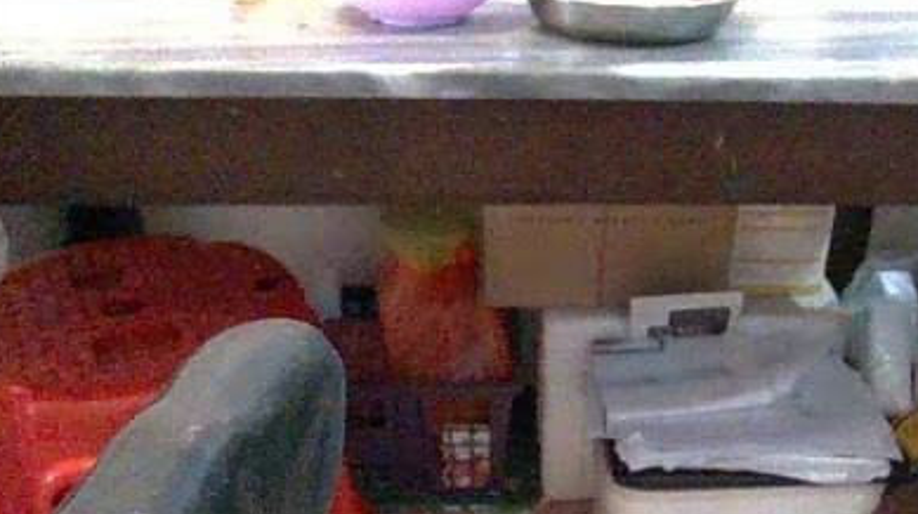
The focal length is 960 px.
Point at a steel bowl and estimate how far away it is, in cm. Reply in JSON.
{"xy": [565, 8], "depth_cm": 59.1}
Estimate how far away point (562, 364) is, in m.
1.167
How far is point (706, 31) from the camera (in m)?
0.609
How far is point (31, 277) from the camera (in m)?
0.840
